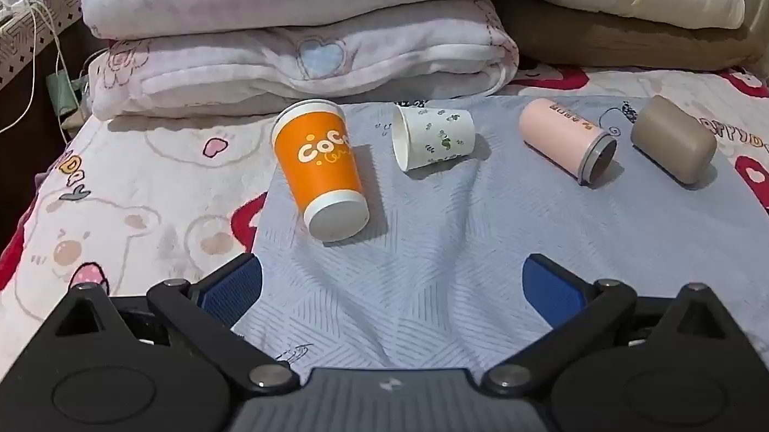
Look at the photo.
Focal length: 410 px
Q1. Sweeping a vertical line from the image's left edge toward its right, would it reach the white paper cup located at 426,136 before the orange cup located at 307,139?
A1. no

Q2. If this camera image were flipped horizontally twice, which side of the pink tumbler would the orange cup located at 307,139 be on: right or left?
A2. left

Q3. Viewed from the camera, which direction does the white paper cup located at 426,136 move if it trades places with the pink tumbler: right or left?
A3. right

